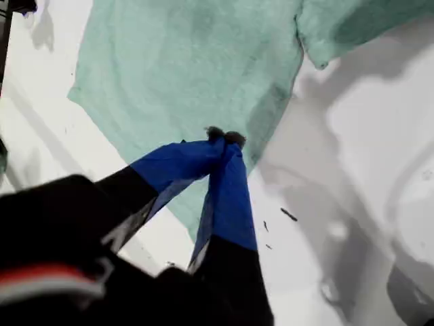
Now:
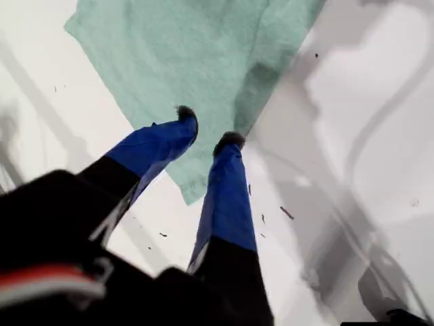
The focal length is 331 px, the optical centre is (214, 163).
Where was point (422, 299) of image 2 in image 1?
out of view
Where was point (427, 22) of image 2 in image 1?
out of view
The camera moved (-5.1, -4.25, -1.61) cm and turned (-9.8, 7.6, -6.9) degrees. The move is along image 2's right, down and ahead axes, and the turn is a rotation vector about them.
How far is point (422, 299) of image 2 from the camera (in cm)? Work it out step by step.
Same point in image 1: out of view, so can't triangulate
Depth ≈ 26.4 cm
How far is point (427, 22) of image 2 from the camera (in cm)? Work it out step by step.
Same point in image 1: out of view, so can't triangulate
Depth ≈ 22.6 cm
